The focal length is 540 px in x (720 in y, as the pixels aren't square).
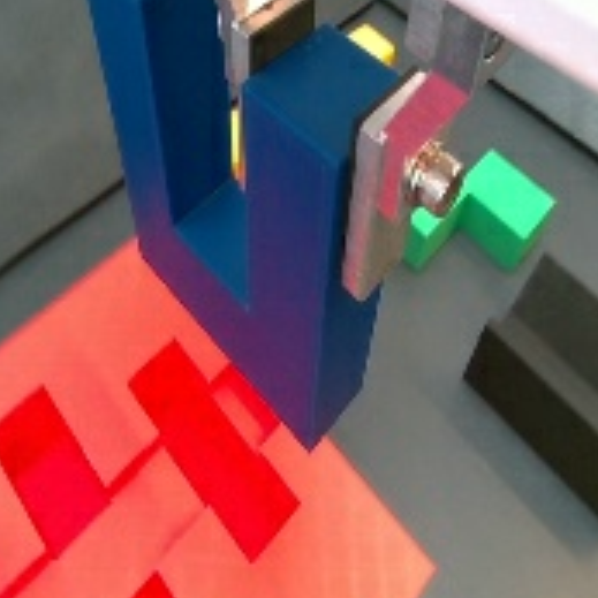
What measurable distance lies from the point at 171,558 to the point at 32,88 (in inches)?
11.23

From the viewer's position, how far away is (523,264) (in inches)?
16.95

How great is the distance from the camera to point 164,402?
312 millimetres

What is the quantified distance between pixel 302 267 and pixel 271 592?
150 mm

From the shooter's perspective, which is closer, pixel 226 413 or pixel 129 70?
pixel 129 70

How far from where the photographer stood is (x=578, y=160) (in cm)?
49.3

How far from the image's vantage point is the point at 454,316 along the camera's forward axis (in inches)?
15.81

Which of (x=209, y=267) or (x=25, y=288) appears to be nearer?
(x=209, y=267)

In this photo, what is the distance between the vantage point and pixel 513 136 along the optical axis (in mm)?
503

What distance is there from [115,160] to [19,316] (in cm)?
12.0

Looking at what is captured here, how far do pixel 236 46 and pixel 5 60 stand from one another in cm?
32.5

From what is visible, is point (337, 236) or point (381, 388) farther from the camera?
point (381, 388)

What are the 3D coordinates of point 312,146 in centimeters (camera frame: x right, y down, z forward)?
(0.3, -2.6, 12.4)

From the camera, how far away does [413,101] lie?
0.370ft

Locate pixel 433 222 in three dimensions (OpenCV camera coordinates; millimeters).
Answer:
(99, -42, 402)

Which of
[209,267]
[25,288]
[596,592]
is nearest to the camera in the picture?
[209,267]

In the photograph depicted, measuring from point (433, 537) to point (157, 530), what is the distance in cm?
16.2

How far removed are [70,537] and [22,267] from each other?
172 mm

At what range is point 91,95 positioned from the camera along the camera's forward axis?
0.419 m

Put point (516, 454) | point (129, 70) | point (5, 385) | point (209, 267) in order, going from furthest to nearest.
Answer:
point (516, 454) → point (5, 385) → point (209, 267) → point (129, 70)

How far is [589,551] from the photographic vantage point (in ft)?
1.065

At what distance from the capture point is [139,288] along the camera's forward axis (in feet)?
1.070

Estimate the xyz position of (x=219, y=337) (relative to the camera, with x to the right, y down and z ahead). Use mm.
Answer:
(-32, 11, 214)
